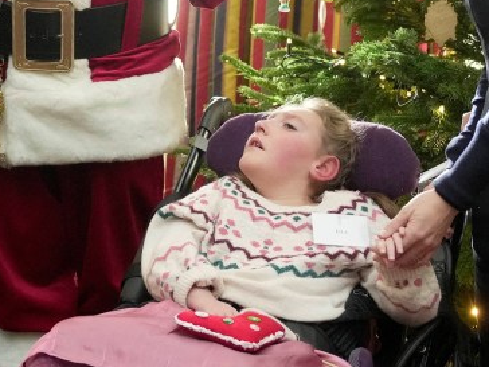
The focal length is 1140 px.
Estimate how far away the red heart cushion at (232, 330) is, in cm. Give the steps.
Edges: (177, 327), (286, 328)
Actual size ≈ 16.8 cm
Apparent size = √((286 - 177)² + (328 - 327)²) = 109 px
Distance = focal length · actual size / apparent size = 1140 · 16.8 / 109 = 175.7 cm
